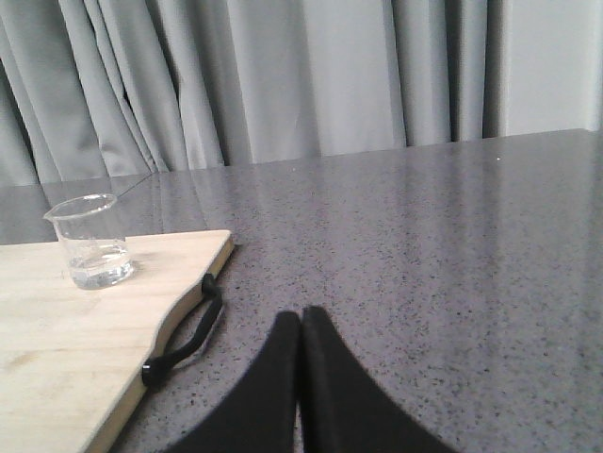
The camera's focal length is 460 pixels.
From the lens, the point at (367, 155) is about 71.0 cm away.
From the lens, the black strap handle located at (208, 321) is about 29.6 cm away.
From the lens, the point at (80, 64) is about 72.5 cm away.
